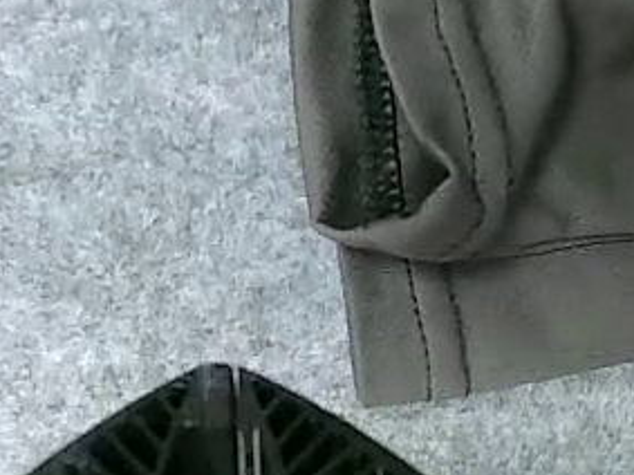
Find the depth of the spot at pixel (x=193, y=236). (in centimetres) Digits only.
19.3
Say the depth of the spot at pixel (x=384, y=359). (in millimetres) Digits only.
198
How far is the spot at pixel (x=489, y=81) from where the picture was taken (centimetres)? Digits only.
17.8
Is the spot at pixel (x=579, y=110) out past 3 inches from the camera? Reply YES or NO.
YES.
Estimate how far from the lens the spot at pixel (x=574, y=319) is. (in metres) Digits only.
0.197
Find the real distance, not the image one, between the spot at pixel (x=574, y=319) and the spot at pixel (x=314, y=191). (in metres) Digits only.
0.056
